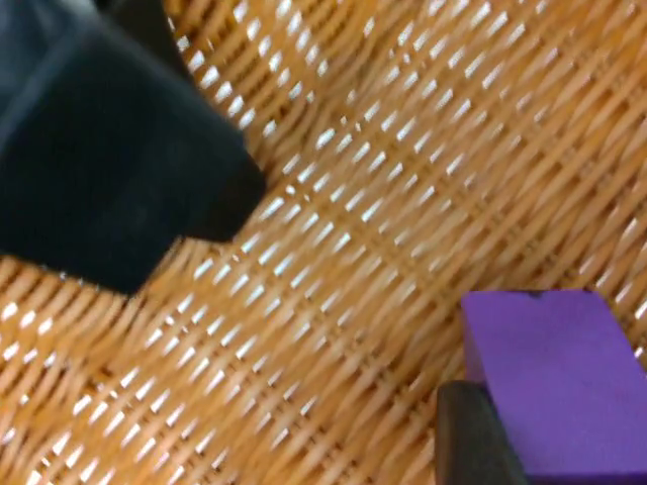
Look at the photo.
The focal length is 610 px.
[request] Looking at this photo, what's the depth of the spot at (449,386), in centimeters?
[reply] The spot at (449,386) sits about 11.3 cm away.
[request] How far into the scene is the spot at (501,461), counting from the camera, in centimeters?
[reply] The depth is 8.6 cm.
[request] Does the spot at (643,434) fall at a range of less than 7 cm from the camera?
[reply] no
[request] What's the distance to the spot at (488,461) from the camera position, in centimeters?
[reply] Around 8.6 cm.
